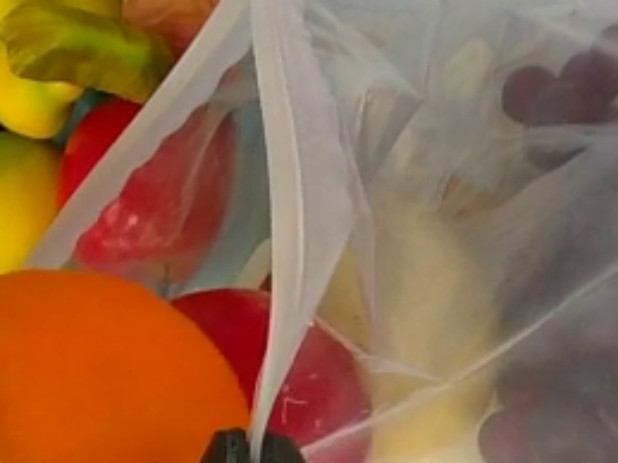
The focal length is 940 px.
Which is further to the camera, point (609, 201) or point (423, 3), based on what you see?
point (423, 3)

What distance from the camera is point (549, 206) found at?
328mm

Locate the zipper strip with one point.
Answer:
(292,156)

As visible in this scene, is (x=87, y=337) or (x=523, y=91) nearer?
(x=87, y=337)

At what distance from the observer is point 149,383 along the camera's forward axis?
0.16 m

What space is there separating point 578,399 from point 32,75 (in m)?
0.21

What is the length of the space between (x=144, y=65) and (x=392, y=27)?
10.5 centimetres

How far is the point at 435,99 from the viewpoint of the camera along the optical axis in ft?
1.19

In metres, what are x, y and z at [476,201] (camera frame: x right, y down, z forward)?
(0.059, -0.010, 0.338)

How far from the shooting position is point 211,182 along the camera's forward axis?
0.35 metres

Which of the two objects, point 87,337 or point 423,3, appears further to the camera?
point 423,3

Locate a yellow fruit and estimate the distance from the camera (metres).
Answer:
(413, 313), 0.316 metres

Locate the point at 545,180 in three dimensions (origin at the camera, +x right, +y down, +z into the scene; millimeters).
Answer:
(82, -17, 332)

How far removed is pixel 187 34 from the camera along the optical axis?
342 millimetres

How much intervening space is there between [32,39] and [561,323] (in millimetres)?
197

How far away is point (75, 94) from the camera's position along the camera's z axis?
0.35 meters

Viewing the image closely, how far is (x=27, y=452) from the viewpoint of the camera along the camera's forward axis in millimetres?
144

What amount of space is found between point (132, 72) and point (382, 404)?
138mm

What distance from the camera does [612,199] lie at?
0.32 metres

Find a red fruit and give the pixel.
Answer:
[318, 385]
